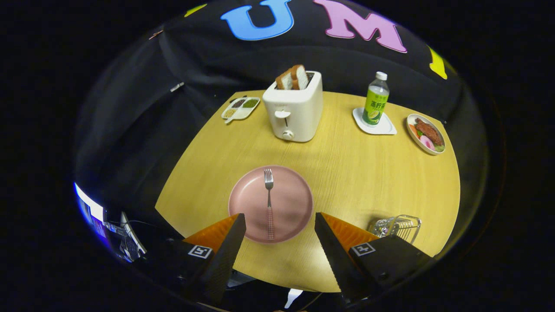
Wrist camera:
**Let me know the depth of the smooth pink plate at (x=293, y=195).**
approximately 0.315 meters

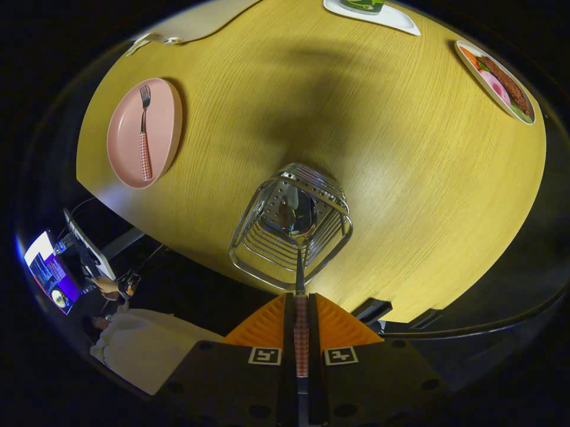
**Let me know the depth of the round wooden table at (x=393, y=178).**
approximately 0.199 meters

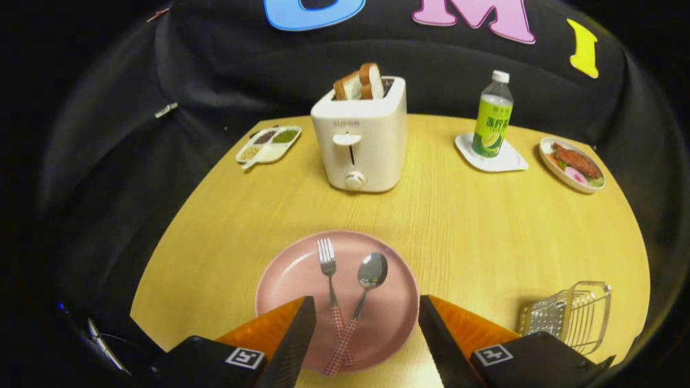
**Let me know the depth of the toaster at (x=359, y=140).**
approximately 0.301 meters

